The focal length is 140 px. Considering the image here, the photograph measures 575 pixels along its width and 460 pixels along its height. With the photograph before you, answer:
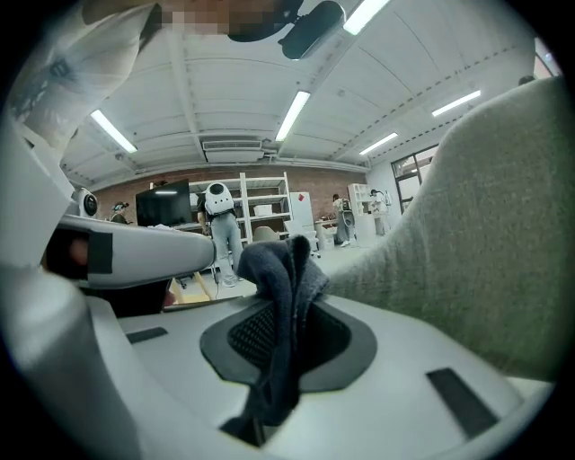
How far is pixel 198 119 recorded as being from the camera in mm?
1855

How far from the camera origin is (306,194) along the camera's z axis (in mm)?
3388

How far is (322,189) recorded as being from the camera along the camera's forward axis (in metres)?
4.407

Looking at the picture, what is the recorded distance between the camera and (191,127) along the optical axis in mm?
1877

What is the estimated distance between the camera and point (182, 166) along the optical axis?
2.860 metres

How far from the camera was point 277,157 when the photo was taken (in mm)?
3479

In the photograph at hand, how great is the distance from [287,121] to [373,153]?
383.2cm

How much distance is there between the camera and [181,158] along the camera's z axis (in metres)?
2.868

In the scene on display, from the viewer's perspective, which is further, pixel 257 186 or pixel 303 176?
pixel 303 176

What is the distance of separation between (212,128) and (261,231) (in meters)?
2.418

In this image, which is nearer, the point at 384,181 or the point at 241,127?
the point at 241,127

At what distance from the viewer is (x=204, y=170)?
124.20 inches

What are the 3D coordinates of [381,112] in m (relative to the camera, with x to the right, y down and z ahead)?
(2.032, -2.593, 2.189)

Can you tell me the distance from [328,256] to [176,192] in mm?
3103

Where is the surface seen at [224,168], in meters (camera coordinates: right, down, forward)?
(-1.849, -1.614, 3.347)

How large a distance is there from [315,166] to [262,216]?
267.6cm

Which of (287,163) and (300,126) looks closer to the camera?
(300,126)
